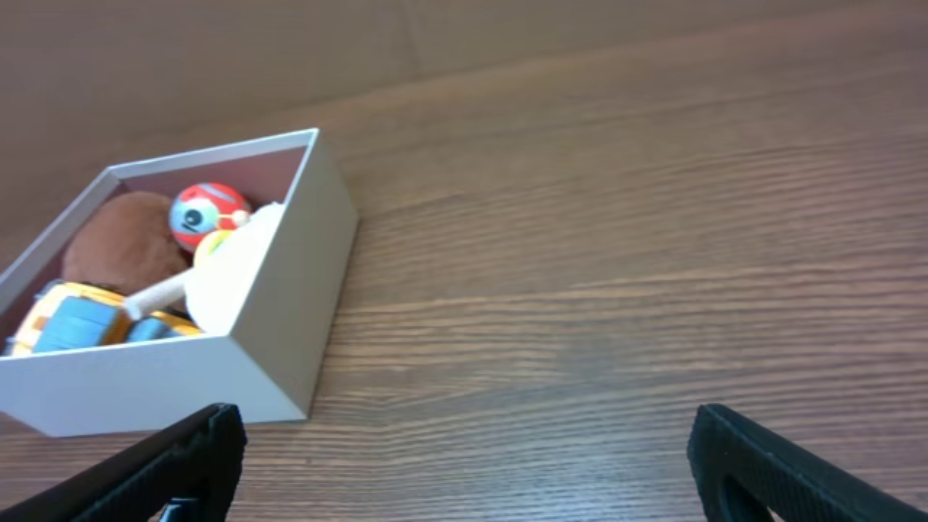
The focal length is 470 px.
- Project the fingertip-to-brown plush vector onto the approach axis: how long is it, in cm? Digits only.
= 22
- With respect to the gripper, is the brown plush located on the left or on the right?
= left
